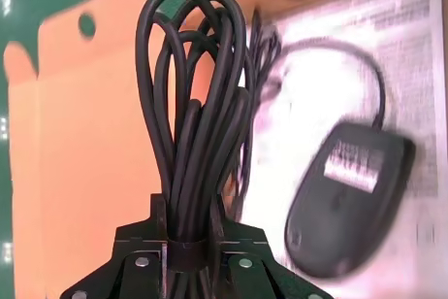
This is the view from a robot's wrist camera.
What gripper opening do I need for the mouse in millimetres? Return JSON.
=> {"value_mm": 60}
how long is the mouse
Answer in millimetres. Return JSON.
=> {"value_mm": 101}
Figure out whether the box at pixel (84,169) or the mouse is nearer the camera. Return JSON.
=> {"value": "mouse"}
